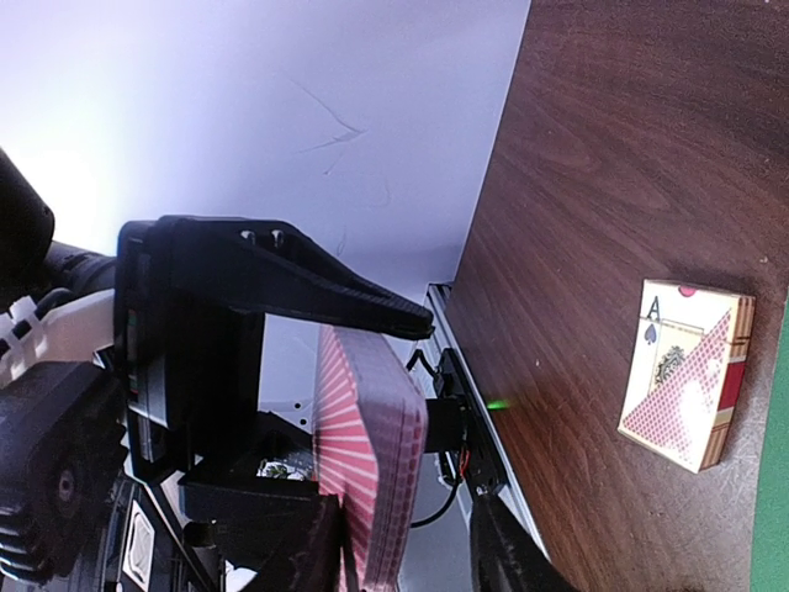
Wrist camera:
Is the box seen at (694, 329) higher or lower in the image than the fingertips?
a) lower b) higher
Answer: b
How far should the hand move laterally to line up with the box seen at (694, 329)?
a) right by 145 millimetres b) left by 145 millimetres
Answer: a
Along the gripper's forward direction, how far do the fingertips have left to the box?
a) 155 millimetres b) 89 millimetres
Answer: b
